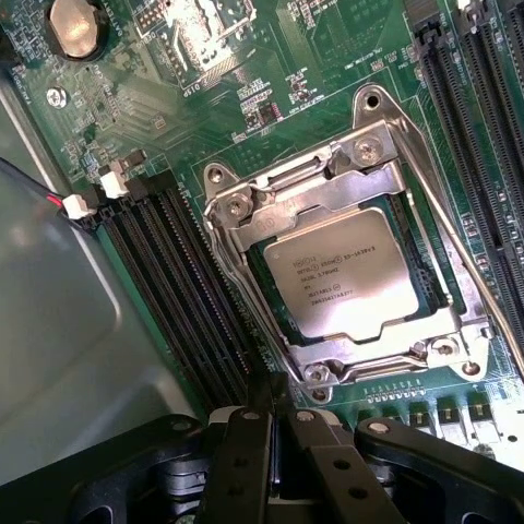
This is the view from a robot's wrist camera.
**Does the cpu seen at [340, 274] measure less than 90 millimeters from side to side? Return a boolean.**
True

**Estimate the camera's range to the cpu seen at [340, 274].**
About 144 millimeters

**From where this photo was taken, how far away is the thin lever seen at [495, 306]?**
About 135 millimeters

